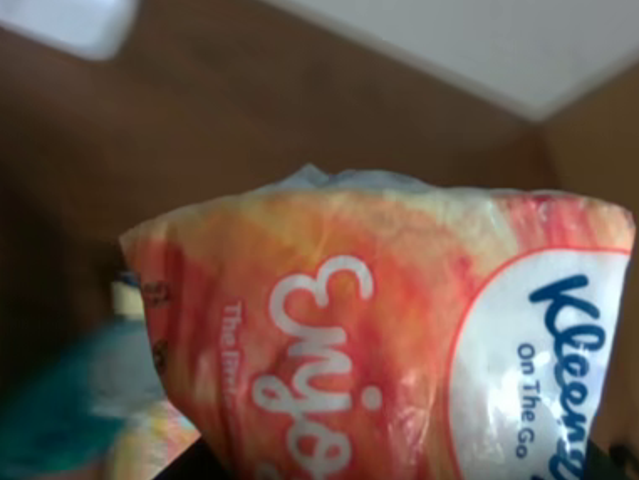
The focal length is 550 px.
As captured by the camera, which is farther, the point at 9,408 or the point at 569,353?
the point at 9,408

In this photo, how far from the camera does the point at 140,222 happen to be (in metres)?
0.408

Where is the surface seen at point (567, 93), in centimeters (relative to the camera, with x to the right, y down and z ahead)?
(41.6, -24.7, 86.7)

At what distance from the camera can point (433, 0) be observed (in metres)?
0.631

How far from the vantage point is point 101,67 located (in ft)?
1.430

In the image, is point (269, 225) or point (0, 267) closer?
point (269, 225)

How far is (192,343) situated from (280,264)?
15 mm

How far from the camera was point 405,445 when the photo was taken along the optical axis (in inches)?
2.51

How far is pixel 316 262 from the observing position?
6.9 cm

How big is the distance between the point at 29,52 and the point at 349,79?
333 millimetres

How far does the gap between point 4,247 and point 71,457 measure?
0.133 m

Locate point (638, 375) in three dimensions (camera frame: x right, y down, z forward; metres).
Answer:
(0.501, 0.213, 0.802)

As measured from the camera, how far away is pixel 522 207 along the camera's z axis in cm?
6.8

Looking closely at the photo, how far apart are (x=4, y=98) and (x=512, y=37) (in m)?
0.603

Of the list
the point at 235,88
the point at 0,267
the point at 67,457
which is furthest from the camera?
the point at 235,88

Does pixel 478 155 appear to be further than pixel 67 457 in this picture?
Yes

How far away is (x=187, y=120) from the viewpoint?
0.467 metres

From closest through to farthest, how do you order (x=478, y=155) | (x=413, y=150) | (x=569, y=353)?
(x=569, y=353), (x=413, y=150), (x=478, y=155)

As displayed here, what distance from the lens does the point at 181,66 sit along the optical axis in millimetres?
484

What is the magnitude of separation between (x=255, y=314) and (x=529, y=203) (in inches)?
1.48

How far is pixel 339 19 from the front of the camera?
2.100 feet

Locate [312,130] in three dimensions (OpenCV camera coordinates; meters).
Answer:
(-0.005, -0.112, 0.560)

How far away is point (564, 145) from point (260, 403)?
944 millimetres
